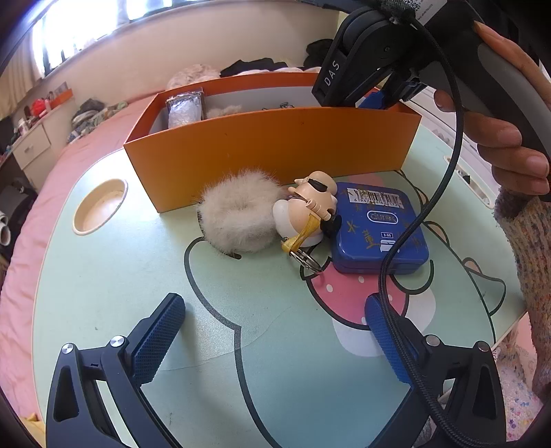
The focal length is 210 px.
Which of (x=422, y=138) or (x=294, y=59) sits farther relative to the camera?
(x=294, y=59)

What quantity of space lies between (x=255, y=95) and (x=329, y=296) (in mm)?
221

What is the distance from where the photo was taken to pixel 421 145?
0.241 meters

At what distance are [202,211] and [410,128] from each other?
0.609 feet

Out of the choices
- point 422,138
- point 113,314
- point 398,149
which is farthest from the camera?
point 422,138

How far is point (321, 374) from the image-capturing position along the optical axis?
0.091m

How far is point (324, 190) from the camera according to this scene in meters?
0.119

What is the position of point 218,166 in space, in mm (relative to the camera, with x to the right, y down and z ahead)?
(-40, -46, 138)

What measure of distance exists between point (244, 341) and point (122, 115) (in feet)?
4.382

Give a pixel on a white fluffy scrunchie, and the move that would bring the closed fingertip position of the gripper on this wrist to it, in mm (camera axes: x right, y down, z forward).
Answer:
(234, 213), offset (-24, -46, -11)

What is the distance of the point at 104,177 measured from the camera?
19.3 centimetres

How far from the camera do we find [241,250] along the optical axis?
0.128m

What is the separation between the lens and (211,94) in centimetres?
19.2

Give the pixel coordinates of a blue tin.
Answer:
(378,227)

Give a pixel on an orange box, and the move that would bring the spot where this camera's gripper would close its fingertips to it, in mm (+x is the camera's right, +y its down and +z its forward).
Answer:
(268, 145), offset (-5, -94, 4)

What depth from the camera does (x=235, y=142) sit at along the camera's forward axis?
0.126 metres

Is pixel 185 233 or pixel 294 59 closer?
pixel 185 233

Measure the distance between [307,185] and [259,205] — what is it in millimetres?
30

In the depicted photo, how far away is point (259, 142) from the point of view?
0.429 feet

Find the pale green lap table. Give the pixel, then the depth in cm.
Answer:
(138, 275), 12.2 cm

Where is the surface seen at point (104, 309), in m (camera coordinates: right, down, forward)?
(-0.118, 0.052, 0.105)

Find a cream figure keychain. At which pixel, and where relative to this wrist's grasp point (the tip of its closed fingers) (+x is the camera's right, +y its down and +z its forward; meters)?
[306,213], offset (0.016, -0.046, -0.018)
